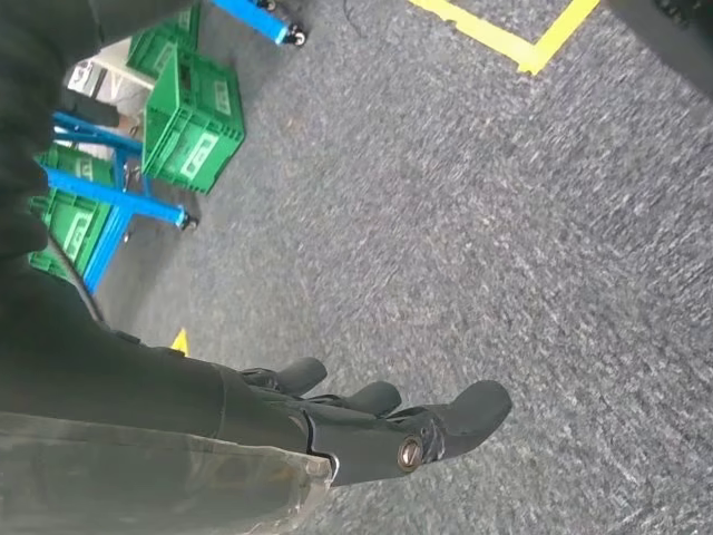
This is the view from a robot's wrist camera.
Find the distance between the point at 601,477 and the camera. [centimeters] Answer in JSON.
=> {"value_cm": 52.7}
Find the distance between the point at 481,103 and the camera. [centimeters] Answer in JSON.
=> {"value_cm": 81.6}
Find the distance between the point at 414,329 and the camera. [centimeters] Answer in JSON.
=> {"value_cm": 81.0}
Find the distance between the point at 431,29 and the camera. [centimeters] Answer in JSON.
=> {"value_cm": 97.4}
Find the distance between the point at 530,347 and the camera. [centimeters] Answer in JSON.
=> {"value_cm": 63.5}
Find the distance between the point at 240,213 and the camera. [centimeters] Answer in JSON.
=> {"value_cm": 146.3}
